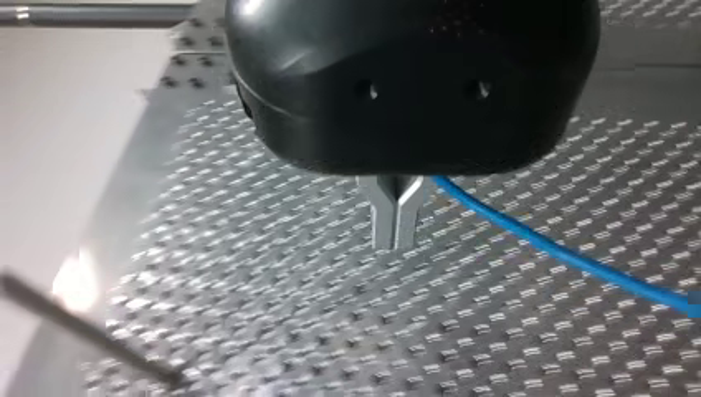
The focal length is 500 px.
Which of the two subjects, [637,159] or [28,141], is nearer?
[637,159]

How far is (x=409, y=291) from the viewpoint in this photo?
1.144 ft

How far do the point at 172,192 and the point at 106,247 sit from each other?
0.217 feet

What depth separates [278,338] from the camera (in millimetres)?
342

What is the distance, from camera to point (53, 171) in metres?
0.464

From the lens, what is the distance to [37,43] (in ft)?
1.946

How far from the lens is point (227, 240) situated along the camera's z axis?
0.389 m

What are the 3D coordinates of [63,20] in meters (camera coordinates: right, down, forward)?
(-0.367, -0.243, 0.631)

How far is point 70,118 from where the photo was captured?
50.8 centimetres

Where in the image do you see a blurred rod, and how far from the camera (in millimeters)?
(81, 330), 251 millimeters

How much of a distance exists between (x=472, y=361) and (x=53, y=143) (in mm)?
433

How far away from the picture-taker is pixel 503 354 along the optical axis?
0.318 m

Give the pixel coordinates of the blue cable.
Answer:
(571, 255)

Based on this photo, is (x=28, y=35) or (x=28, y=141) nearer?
(x=28, y=141)

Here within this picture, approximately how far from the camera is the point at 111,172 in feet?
1.450

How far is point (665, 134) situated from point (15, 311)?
1.694ft

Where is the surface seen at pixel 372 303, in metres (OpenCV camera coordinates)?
(0.011, 0.062, 0.347)

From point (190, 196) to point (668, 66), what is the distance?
421 mm

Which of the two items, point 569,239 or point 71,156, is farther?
point 71,156
